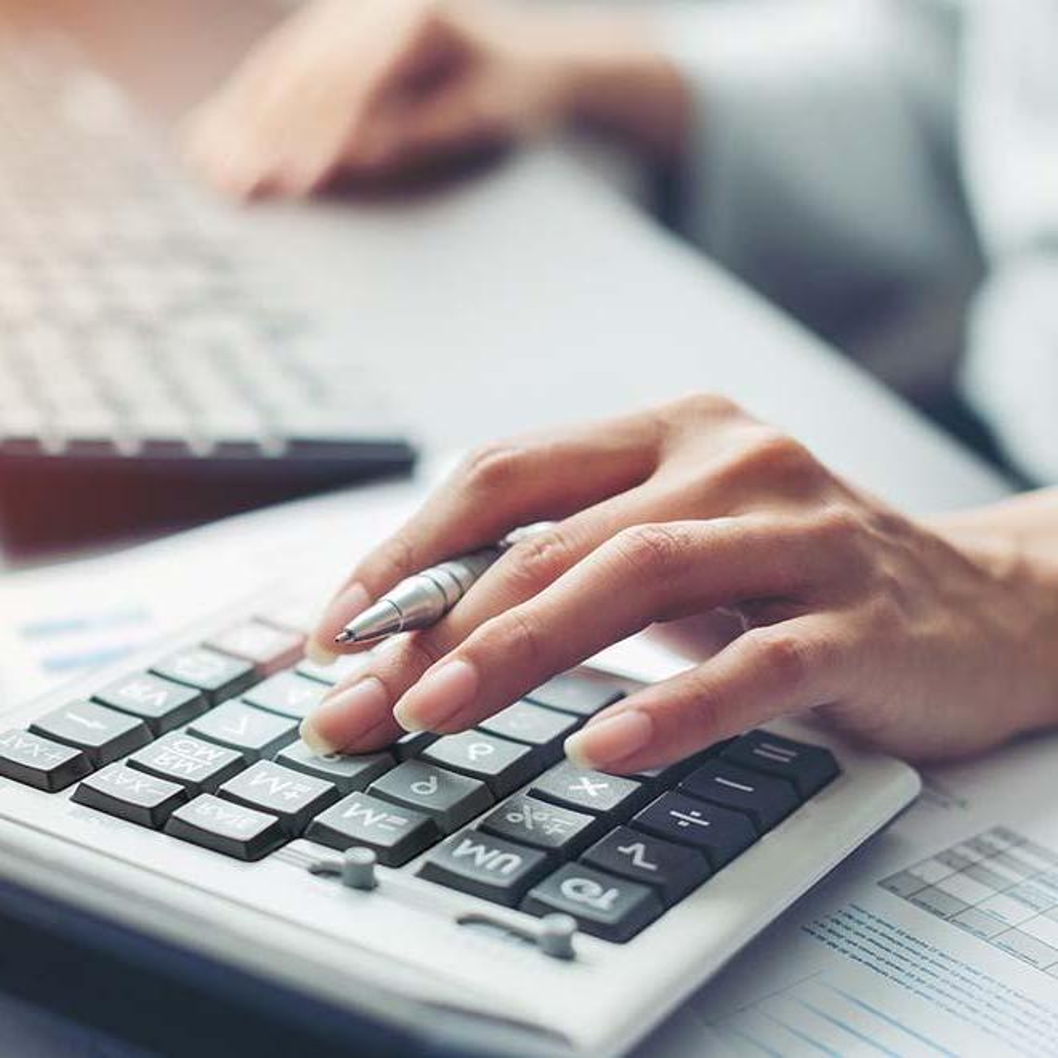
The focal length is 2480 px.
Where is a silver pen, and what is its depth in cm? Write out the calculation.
Location: (427, 593)
Opposite edges: (335, 642), (550, 523)
Apparent size = √((550 - 335)² + (642 - 523)²) = 246 px
Physical size ≈ 4.6 cm
Depth = focal length × physical size / apparent size = 2480 × 4.6 / 246 = 46.4 cm
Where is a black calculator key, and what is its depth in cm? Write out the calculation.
Location: (595, 901)
Opposite edges: (529, 890), (659, 914)
Apparent size = √((659 - 529)² + (914 - 890)²) = 132 px
Physical size ≈ 2.1 cm
Depth = focal length × physical size / apparent size = 2480 × 2.1 / 132 = 39.5 cm
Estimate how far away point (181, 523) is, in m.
0.567
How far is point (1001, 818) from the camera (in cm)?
46.2
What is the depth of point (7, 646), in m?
0.506
